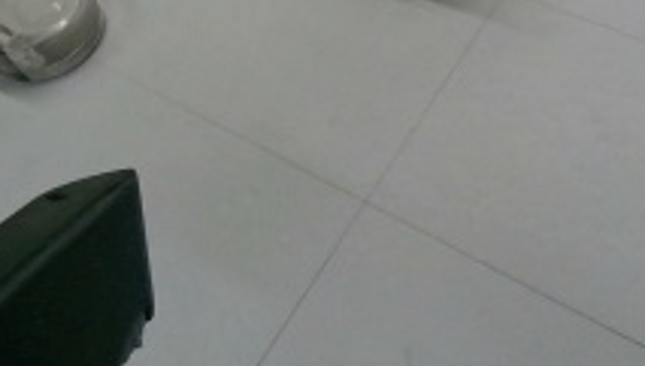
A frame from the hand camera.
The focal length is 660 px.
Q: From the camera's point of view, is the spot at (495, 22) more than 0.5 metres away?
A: nope
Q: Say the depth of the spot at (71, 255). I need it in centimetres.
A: Roughly 7.5 centimetres from the viewpoint.
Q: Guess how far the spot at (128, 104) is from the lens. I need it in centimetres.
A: The depth is 22.8 centimetres.
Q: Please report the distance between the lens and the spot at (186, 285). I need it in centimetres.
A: I'd say 19.5 centimetres.
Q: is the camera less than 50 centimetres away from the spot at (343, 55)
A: yep
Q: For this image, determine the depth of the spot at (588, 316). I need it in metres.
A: I'd say 0.170 metres.
